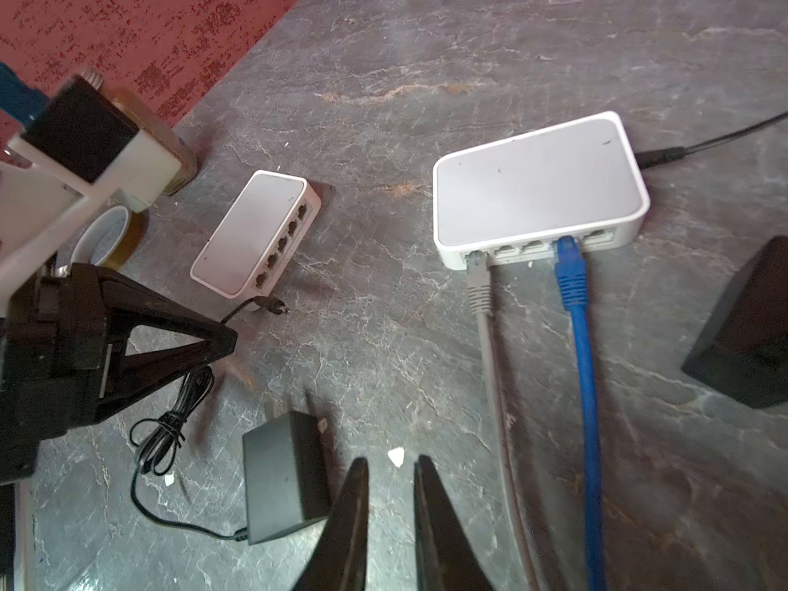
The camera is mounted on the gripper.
Of the plug and the tape roll, how many sit further right in the photo than the tape roll: one or none?
one
Using pixel coordinates with the origin at the top-left corner, does the black power adapter have a smaller x value than the tape roll?
no
Calling sorted(objects, key=lambda o: o.y) on pixel coordinates with y pointing down, which is first, the plug or the black power adapter?
the plug
